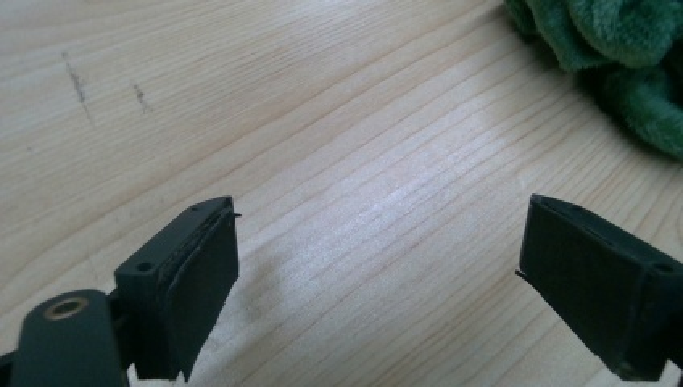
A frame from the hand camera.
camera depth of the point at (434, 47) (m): 0.161
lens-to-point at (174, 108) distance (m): 0.144
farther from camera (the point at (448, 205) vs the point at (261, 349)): point at (448, 205)
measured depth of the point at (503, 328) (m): 0.118
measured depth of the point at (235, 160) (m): 0.137
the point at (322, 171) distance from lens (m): 0.136
